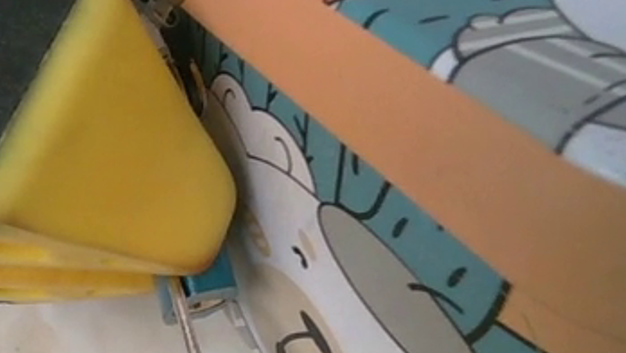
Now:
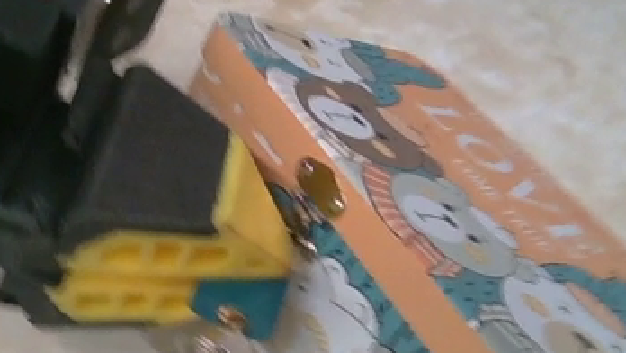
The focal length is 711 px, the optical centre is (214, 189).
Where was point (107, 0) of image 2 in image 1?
out of view
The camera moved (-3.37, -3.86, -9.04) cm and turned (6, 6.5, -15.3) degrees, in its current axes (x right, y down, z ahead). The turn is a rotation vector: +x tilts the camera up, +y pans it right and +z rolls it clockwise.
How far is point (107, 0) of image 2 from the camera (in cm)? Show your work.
Same point in image 1: out of view, so can't triangulate
Depth ≈ 21.3 cm
